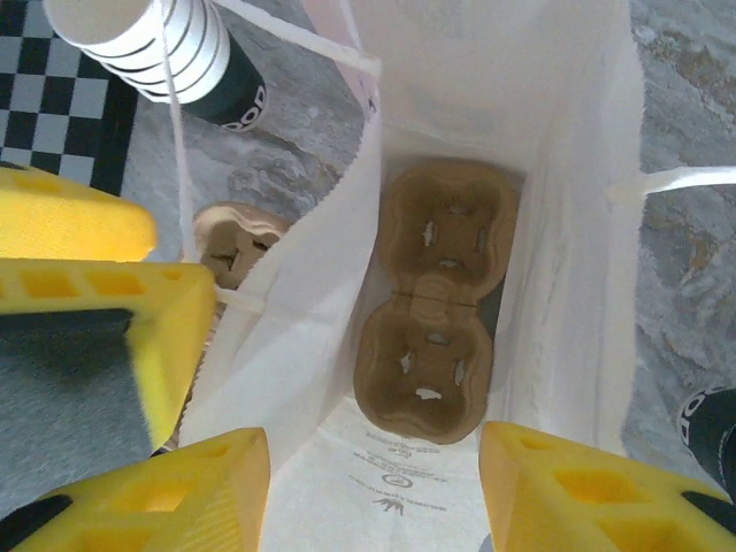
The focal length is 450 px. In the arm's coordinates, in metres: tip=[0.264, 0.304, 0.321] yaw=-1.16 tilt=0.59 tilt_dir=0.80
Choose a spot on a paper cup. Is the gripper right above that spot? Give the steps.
Paper cup: at (201, 59)
Where the gripper would land: (460, 348)
Offset right in the picture ≈ -0.172 m
Offset up in the picture ≈ 0.220 m
Picture right, in the arm's axes = (cos(yaw), sin(yaw)) = (cos(-1.16), sin(-1.16)) = (0.399, -0.917)
Picture up, in the arm's axes = (-sin(yaw), cos(yaw)) = (0.917, 0.399)
Move = offset right × picture right + offset up × picture up = -0.172 × (0.399, -0.917) + 0.220 × (0.917, 0.399) = (0.133, 0.246) m
Target = tip + move = (0.264, 0.304) + (0.133, 0.246) = (0.397, 0.550) m
Distance to move = √(0.133² + 0.246²) = 0.280 m
Lined up (within 0.02 m)? 0.280 ≥ 0.02, so no
